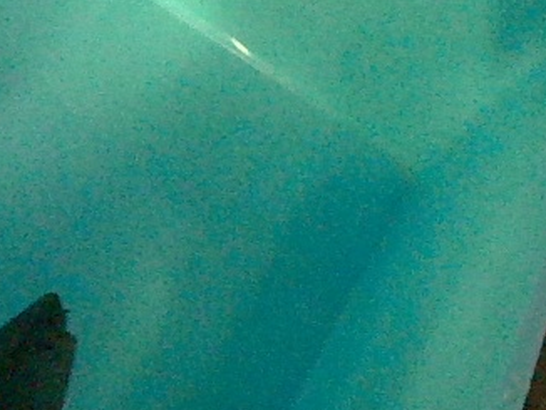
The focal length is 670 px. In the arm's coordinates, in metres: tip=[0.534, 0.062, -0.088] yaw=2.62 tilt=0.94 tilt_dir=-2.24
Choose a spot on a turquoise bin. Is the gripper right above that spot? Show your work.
Turquoise bin: pixel (198, 46)
Going straight down, the gripper lands at: (251, 375)
Gap right in the image ≈ -0.022 m
Gap up in the image ≈ 0.106 m
Image right, in the arm's axes = (cos(yaw), sin(yaw)) = (cos(2.62), sin(2.62)) = (-0.867, 0.498)
Image up, in the arm's axes = (-sin(yaw), cos(yaw)) = (-0.498, -0.867)
Move = gap right * image right + gap up * image up = -0.022 * (-0.867, 0.498) + 0.106 * (-0.498, -0.867) = (-0.034, -0.103) m
Target = tip + move = (0.534, 0.062) + (-0.034, -0.103) = (0.500, -0.041) m
Length of the move = sqrt((-0.034)^2 + (-0.103)^2) = 0.108 m
Lined up (within 0.02 m)? 0.108 >= 0.02, so no
